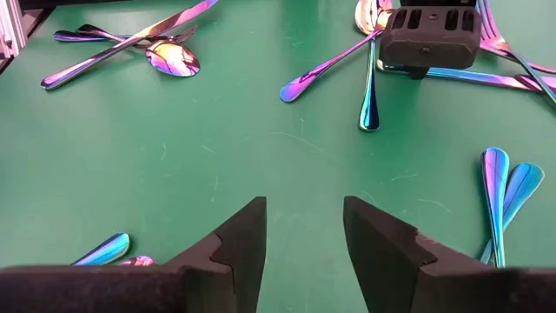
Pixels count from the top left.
Does dragging the iridescent knife seen at (x=527, y=174) rightward take it away from the middle of the image? Answer: yes
If this image were spun half a turn, would the gripper appear left of the iridescent knife seen at (x=527, y=174)? Answer: no
Which way should the camera pan to bring the spoon seen at (x=495, y=159) to the middle of the frame: right or left? Answer: right
Is a small rightward camera yaw a good way to centre the spoon seen at (x=495, y=159)? Answer: yes
